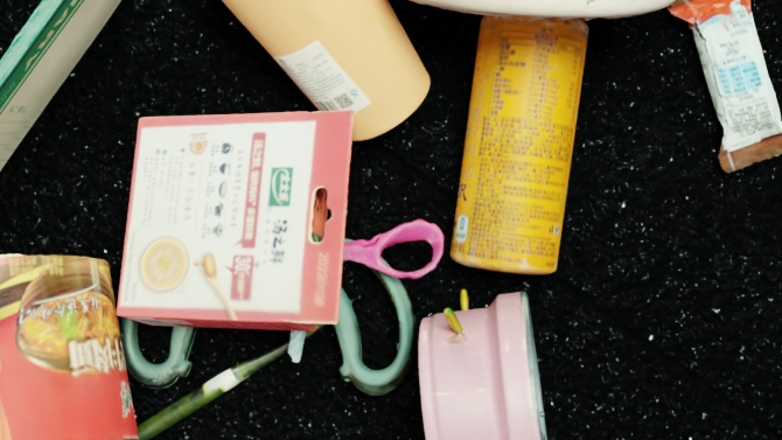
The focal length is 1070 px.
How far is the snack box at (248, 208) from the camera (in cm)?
57.6
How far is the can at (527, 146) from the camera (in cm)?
58.7
